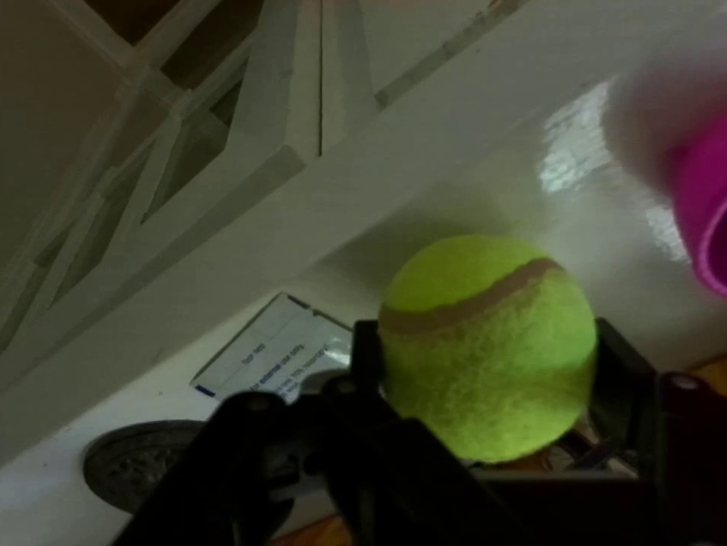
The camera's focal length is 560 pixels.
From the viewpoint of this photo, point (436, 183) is 16.1 cm away.
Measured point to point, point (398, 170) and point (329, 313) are 5.5 cm apart.
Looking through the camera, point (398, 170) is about 17.9 cm away.
